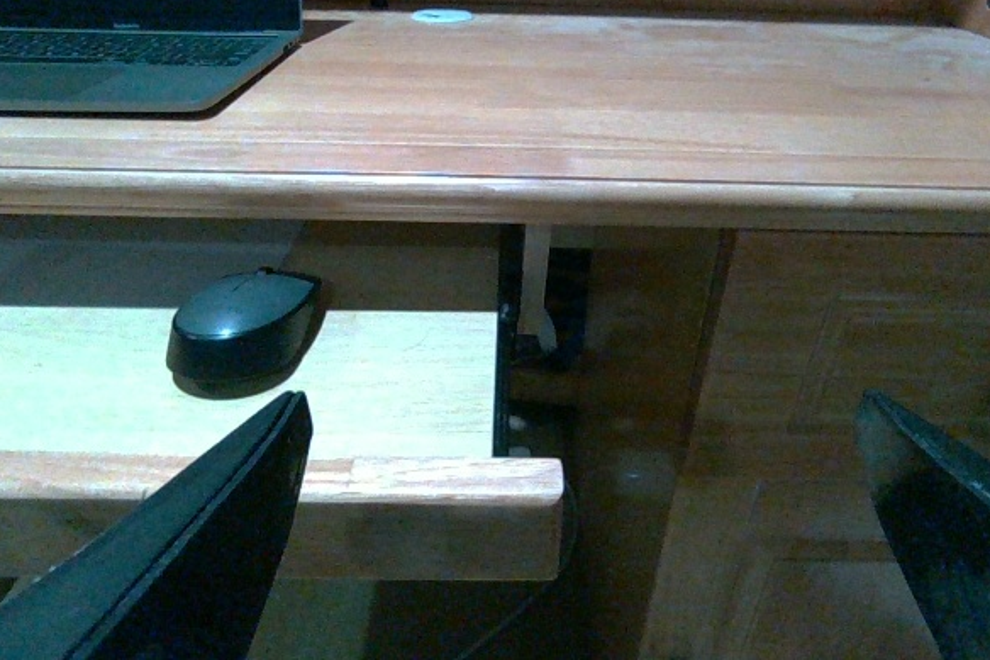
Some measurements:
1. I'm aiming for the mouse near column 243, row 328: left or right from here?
left
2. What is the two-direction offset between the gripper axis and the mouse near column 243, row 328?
left by 0.13 m and down by 0.11 m
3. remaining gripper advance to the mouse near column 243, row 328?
0.17 m
